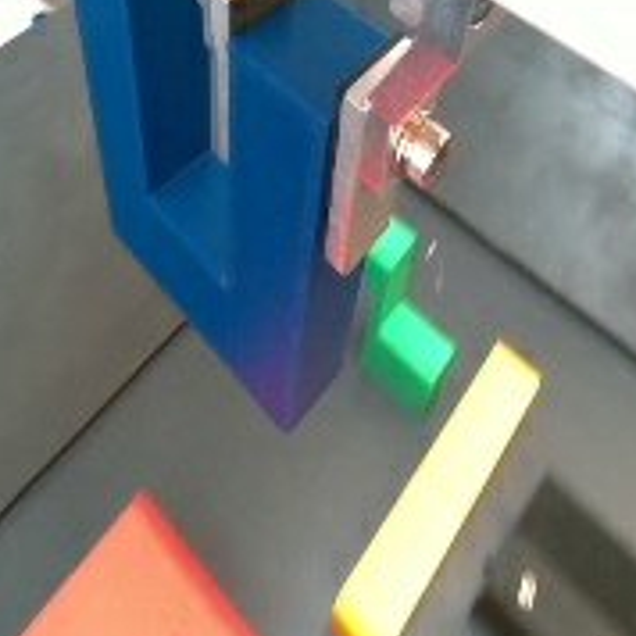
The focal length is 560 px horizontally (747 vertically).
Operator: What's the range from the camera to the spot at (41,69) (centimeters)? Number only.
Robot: 38.3
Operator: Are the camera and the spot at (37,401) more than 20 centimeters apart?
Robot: yes
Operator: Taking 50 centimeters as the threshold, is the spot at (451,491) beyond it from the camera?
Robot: no
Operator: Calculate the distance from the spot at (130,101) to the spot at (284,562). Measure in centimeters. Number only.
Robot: 28.6
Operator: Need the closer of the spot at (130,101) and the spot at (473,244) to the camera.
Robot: spot at (130,101)
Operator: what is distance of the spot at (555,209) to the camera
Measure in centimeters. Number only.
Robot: 51.5
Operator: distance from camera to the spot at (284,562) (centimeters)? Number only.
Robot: 39.3
